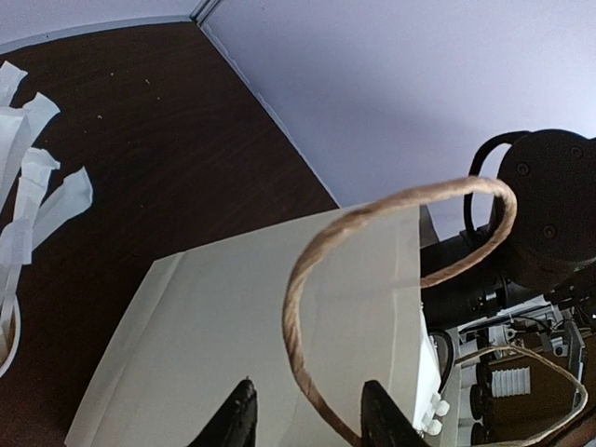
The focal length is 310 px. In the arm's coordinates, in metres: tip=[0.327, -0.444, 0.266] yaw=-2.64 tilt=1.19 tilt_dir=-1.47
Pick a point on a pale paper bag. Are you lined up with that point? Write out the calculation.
Pale paper bag: pixel (199, 330)
Where the gripper would land if lowered vertically: (185, 396)
Error right in the image ≈ 0.009 m
Error up in the image ≈ 0.046 m
Image right, in the arm's axes = (cos(yaw), sin(yaw)) = (cos(-2.64), sin(-2.64)) = (-0.877, -0.481)
Image up, in the arm's axes = (-sin(yaw), cos(yaw)) = (0.481, -0.877)
Move = error right × image right + error up × image up = 0.009 × (-0.877, -0.481) + 0.046 × (0.481, -0.877) = (0.014, -0.045) m
Target = tip + move = (0.327, -0.444) + (0.014, -0.045) = (0.341, -0.489) m
Distance to move = √(0.014² + (-0.045)²) = 0.047 m
Lined up (within 0.02 m)? 0.047 ≥ 0.02, so no
